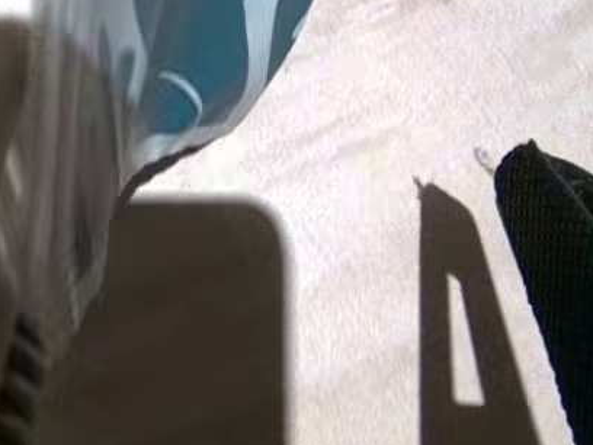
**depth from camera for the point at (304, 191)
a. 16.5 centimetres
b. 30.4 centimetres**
a

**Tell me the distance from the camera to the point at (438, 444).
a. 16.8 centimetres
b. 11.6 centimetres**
a

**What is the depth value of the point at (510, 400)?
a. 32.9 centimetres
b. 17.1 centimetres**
b

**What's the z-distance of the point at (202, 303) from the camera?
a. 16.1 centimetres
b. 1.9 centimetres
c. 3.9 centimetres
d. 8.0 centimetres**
a

